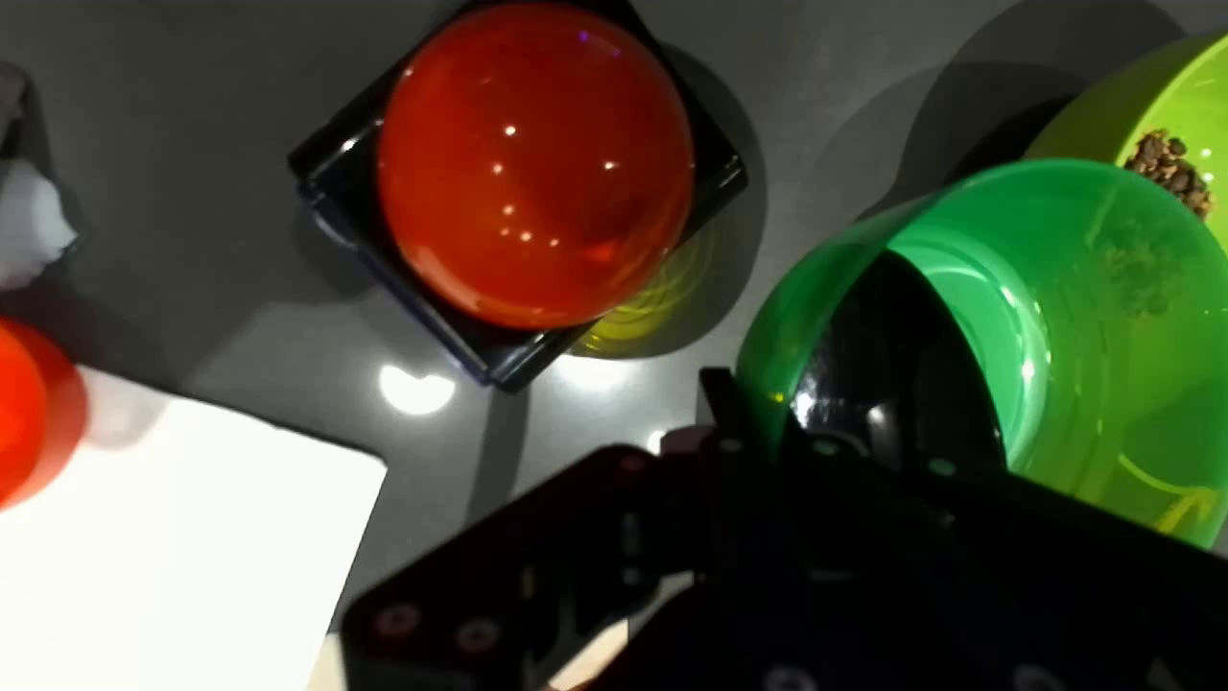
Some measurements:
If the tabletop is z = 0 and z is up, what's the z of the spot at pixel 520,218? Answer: 10.7cm
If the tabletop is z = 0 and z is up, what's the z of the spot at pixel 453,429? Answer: 0.0cm
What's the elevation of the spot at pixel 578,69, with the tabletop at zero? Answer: 10.1cm
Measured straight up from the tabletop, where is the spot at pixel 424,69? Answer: 9.4cm
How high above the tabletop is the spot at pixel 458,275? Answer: 10.2cm
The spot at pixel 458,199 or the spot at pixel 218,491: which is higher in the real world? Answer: The spot at pixel 458,199
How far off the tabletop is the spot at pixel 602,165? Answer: 10.5cm
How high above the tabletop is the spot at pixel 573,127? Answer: 10.5cm
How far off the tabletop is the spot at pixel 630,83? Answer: 10.0cm
